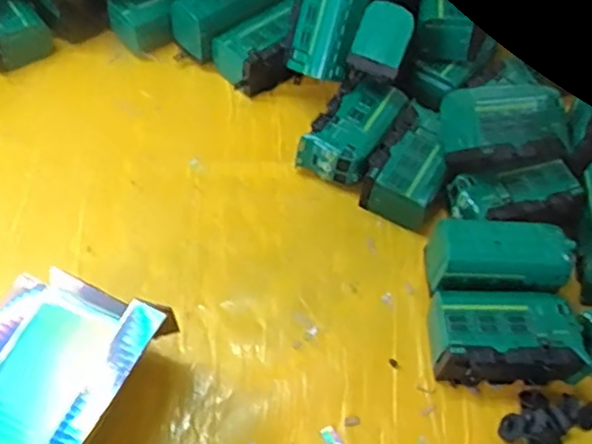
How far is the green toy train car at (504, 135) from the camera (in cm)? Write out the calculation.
Edge pixels: (440, 129), (567, 129)
Physical size ≈ 9.4 cm
Size in pixels = 567 - 440 = 127 px
Focal length ≈ 620 px
Depth = focal length · physical size / size in pixels = 620 · 9.4 / 127 = 45.9 cm
